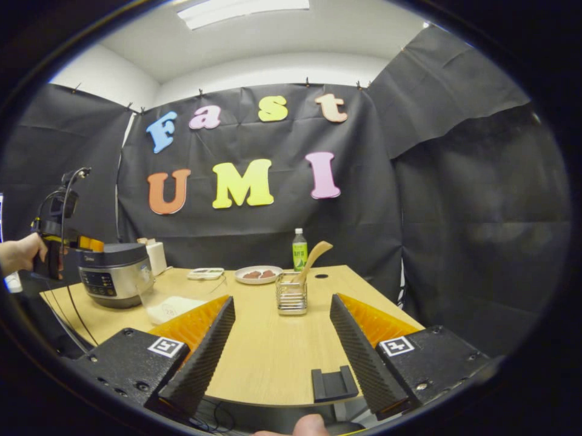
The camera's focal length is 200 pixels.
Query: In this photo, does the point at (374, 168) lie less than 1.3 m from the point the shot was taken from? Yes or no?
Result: yes
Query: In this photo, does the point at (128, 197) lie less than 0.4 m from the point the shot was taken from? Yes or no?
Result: no
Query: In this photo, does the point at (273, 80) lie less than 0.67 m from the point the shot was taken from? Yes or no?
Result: no
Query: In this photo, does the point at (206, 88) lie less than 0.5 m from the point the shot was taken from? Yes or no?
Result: no
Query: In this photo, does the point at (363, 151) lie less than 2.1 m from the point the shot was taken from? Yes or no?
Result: yes
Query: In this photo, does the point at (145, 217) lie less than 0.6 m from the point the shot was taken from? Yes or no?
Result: no
